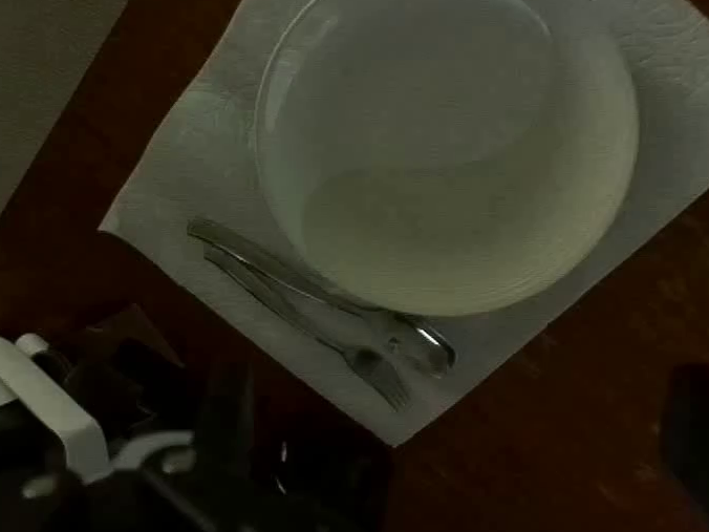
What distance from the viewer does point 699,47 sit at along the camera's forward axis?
1.430 feet

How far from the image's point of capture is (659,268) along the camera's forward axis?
1.627 ft

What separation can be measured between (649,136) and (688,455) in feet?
1.125

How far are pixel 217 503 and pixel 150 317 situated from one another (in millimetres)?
494

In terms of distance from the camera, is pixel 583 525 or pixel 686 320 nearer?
pixel 686 320

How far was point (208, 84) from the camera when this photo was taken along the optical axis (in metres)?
0.486

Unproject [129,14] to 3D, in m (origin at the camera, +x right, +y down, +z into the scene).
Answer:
(-0.139, -0.155, 0.476)

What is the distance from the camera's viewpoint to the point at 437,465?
0.594m

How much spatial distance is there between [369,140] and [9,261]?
0.298 meters

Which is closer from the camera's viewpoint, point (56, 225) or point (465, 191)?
point (465, 191)

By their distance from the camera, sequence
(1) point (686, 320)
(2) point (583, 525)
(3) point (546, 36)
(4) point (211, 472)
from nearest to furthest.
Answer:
(4) point (211, 472)
(3) point (546, 36)
(1) point (686, 320)
(2) point (583, 525)

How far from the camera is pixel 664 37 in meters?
0.436

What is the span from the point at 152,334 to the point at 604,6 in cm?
37.9

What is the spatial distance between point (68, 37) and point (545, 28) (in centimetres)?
107.0

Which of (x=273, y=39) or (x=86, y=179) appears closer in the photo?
(x=273, y=39)

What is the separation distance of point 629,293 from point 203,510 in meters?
0.451

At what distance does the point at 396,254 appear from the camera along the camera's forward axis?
50.2cm

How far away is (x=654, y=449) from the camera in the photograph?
555 mm

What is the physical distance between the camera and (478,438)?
576mm

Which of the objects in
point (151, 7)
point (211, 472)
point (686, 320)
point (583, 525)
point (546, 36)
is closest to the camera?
point (211, 472)

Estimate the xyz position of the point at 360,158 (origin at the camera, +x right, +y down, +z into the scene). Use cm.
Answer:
(0.3, -6.7, 48.6)

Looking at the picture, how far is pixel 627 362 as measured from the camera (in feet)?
1.734

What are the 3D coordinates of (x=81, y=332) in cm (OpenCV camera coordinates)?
(-21.5, 5.2, 59.3)
